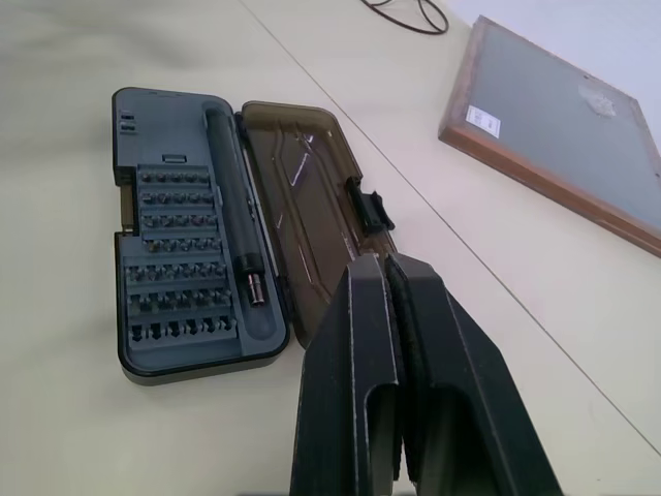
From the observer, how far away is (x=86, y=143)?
0.259 metres

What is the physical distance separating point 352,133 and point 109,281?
247mm

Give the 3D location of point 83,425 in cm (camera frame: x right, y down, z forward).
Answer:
(-10.0, 7.3, 16.7)

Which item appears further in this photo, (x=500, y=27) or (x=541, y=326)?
(x=500, y=27)

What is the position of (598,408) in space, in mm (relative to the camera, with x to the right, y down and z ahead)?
(186, 110, 275)

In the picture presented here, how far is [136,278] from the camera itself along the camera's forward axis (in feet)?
0.655

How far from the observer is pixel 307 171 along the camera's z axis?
1.016 feet

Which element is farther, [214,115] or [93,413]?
[214,115]

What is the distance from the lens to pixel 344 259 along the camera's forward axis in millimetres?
270

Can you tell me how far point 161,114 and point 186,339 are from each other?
163mm

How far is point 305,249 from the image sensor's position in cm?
26.4

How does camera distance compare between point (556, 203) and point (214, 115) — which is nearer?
point (214, 115)

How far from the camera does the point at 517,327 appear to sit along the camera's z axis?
0.298m

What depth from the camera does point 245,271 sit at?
216 millimetres

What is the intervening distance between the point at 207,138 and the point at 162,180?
0.157 feet

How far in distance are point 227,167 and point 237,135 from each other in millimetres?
41

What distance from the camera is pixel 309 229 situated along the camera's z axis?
275 mm

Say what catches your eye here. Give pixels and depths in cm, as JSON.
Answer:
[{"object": "dark screwdriver handle", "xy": [232, 220], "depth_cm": 23.5}]
